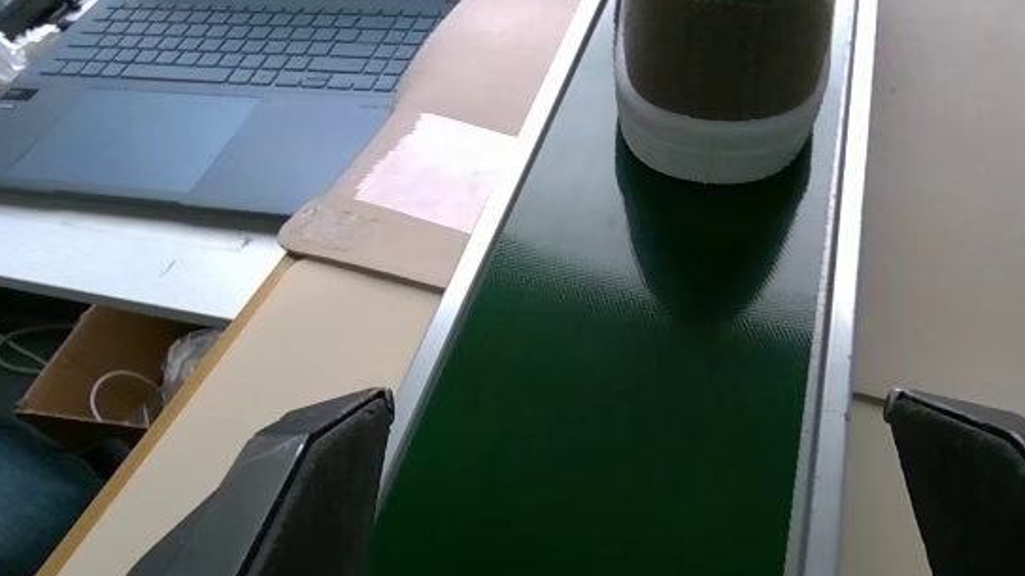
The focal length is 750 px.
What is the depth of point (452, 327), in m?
0.191
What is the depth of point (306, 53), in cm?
47.8
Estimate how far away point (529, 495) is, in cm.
16.0
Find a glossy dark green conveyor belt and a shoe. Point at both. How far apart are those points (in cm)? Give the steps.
Glossy dark green conveyor belt: at (540, 518), depth ≈ 15.7 cm
Shoe: at (725, 4), depth ≈ 17.8 cm
Gap across the image ≈ 12.7 cm
Depth gap = 17.8 − 15.7 = 2.1 cm
Distance = √(gap across the image² + depth gap²) = √(12.7² + 2.1²) = 12.9 cm
